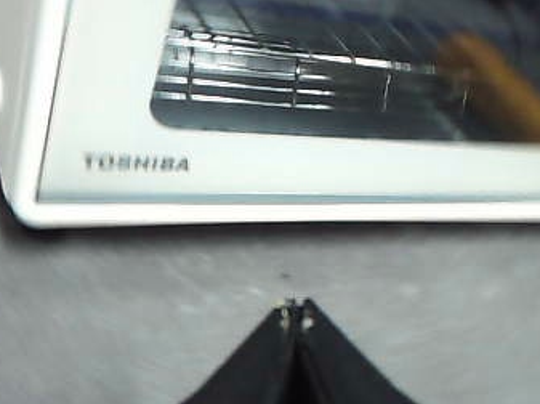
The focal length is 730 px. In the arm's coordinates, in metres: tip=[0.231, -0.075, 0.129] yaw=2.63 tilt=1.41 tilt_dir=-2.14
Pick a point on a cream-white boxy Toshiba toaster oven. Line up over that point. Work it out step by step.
Cream-white boxy Toshiba toaster oven: pixel (332, 7)
Going straight down, the gripper lands: below the picture
Gap right in the picture ~ 0.006 m
Gap up in the picture ~ 0.156 m
Picture right, in the arm's axes = (cos(yaw), sin(yaw)) = (cos(2.63), sin(2.63)) = (-0.872, 0.490)
Picture up, in the arm's axes = (-sin(yaw), cos(yaw)) = (-0.490, -0.872)
Move = gap right * picture right + gap up * picture up = 0.006 * (-0.872, 0.490) + 0.156 * (-0.490, -0.872) = (-0.082, -0.133) m
Goal = tip + move = (0.231, -0.075) + (-0.082, -0.133) = (0.149, -0.208) m
Length of the move = sqrt((-0.082)**2 + (-0.133)**2) = 0.156 m
Lined up before moving (within 0.02 m)? 0.156 >= 0.02, so no
